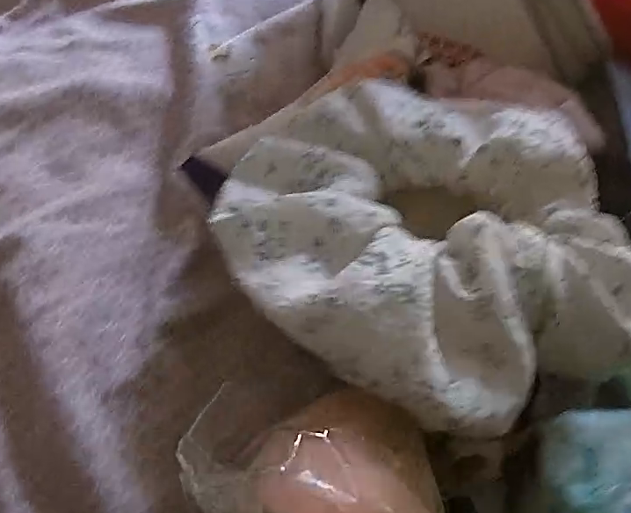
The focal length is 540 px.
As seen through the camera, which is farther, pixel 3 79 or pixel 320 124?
pixel 3 79

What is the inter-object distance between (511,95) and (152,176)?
0.386 feet

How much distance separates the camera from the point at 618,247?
117 mm

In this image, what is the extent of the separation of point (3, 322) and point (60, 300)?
1.7 centimetres

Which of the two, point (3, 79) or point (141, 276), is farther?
point (3, 79)

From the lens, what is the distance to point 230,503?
86mm

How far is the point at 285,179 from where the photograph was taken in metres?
0.125

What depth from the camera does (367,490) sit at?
0.268ft

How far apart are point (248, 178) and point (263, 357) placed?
4.7cm

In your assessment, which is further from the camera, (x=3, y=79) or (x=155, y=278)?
(x=3, y=79)

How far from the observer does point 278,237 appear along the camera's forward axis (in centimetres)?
11.2

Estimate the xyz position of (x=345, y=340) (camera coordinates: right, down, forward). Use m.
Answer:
(0.005, 0.015, 0.097)

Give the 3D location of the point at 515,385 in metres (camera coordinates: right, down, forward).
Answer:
(0.037, 0.023, 0.094)

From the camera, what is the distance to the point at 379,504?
0.265 ft

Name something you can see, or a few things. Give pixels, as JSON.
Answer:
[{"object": "floral scrunchie", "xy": [439, 251]}]

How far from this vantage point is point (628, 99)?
6.60 inches

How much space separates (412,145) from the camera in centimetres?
12.8

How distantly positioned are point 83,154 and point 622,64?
0.644ft
